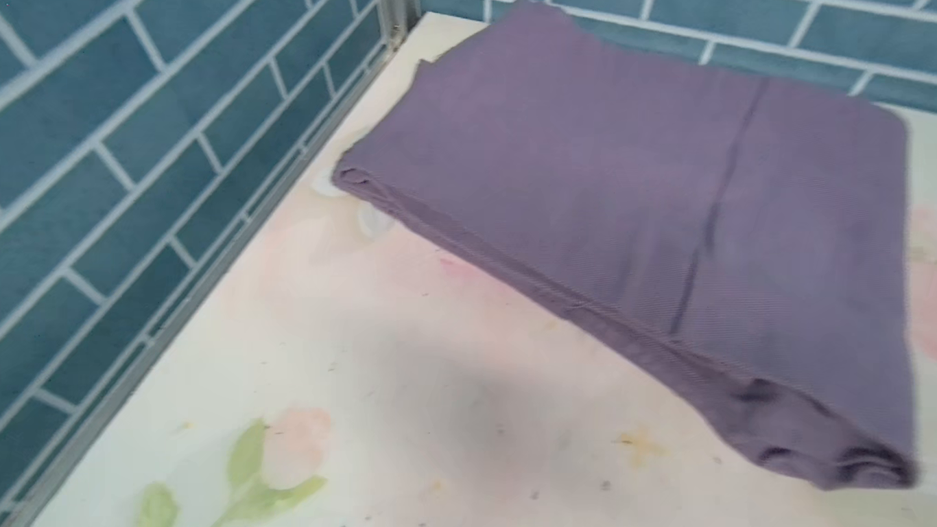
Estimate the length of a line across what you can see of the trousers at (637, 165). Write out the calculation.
Real size: about 39.0 cm
Edges: (457, 46), (905, 342)
Size in the image = sqrt((905 - 457)^2 + (342 - 46)^2) = 537 px
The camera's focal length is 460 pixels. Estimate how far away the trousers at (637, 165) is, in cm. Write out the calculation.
Distance from the camera = focal length * real size / size in the image = 460 * 39.0 / 537 = 33.4 cm
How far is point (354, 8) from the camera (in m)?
0.461
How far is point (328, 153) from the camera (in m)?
0.379
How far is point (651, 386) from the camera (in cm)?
26.4
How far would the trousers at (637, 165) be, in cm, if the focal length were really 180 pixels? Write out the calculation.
Distance from the camera = focal length * real size / size in the image = 180 * 39.0 / 537 = 13.1 cm
